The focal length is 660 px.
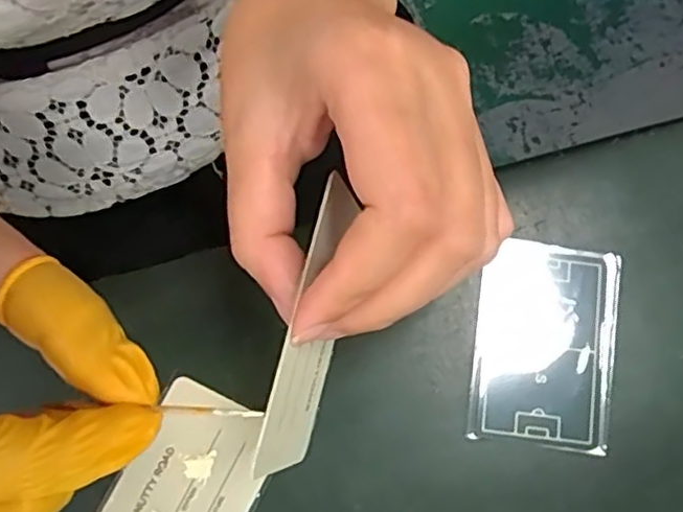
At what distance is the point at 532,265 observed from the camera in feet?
0.955

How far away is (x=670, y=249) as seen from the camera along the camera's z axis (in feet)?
0.972

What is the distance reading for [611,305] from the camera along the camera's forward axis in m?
0.286

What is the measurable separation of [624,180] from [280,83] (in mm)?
194

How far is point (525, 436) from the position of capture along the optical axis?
0.906 ft

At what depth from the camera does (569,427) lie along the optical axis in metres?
0.276

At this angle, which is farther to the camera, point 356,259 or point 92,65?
point 92,65

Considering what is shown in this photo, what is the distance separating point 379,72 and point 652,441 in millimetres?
216

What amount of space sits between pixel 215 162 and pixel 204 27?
0.091 metres

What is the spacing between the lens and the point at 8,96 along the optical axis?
360 millimetres

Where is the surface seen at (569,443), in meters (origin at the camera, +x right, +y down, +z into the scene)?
(0.098, 0.080, 0.275)

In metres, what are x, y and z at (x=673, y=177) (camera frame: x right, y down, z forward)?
(0.158, -0.038, 0.303)

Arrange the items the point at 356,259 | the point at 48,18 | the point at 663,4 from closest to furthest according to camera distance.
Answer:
the point at 356,259 < the point at 48,18 < the point at 663,4

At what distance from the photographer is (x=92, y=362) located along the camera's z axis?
166mm

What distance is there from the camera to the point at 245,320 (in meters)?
0.286

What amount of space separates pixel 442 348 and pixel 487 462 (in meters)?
0.052

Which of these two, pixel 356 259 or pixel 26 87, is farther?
pixel 26 87

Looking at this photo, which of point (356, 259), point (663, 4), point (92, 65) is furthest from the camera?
point (663, 4)

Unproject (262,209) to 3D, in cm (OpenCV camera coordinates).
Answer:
(-2.2, -1.3, 18.7)

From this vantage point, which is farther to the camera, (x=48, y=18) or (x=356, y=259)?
(x=48, y=18)

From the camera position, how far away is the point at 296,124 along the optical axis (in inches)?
7.26

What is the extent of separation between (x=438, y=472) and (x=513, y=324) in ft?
0.235

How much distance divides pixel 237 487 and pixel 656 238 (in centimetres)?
21.8
